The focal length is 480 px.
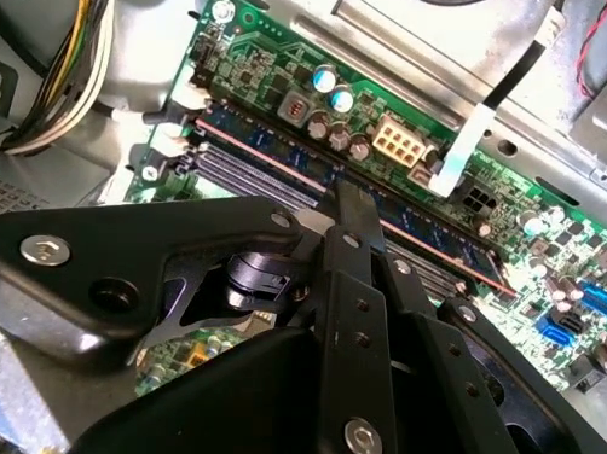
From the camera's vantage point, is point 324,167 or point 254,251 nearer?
point 254,251

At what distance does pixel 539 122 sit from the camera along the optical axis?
196 mm

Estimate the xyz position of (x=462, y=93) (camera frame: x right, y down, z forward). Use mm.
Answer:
(65, -55, 191)

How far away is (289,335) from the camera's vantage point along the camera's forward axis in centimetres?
8.6

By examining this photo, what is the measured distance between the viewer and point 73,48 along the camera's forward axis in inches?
7.13

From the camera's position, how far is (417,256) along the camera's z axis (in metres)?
0.208

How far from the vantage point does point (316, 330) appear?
86 millimetres

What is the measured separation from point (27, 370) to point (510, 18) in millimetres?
189

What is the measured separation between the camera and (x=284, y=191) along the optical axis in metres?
0.196

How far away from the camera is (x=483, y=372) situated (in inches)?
4.11

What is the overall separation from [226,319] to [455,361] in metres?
0.050

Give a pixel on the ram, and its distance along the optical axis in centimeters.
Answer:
(427, 228), 18.7 centimeters

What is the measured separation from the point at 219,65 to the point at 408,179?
0.285 feet

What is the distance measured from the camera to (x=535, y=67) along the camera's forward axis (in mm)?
185

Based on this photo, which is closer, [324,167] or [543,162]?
[324,167]

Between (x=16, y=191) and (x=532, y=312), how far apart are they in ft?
0.744

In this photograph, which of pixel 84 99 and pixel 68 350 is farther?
pixel 84 99

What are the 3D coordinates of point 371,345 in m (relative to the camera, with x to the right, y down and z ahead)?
(0.012, 0.020, 0.081)
